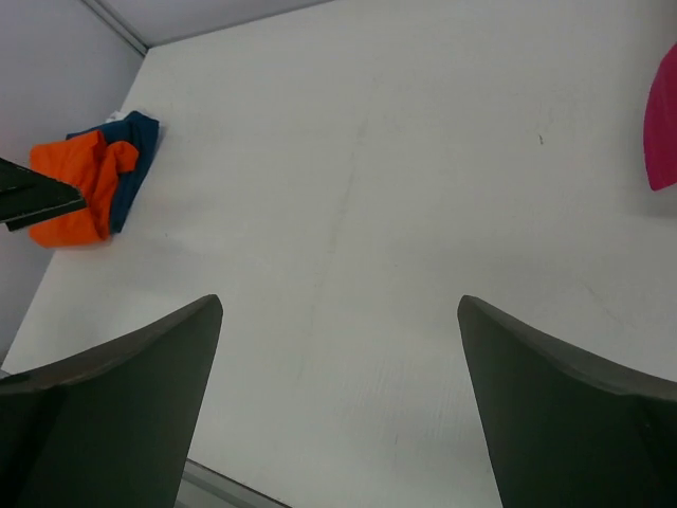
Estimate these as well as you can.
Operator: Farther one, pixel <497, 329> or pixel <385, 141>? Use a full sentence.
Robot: Between pixel <497, 329> and pixel <385, 141>, the one lying at greater depth is pixel <385, 141>.
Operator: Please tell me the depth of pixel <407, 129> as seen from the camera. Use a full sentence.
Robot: The camera depth at pixel <407, 129> is 506 millimetres.
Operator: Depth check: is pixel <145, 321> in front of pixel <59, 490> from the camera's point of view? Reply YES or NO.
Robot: NO
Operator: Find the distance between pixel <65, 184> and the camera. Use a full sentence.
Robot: Relative to the camera, pixel <65, 184> sits at a depth of 379 millimetres.
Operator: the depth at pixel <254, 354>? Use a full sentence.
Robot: The camera sees pixel <254, 354> at a depth of 489 millimetres.
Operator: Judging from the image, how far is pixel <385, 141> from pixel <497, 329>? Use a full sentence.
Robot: The vector from pixel <385, 141> to pixel <497, 329> has a length of 433 millimetres.
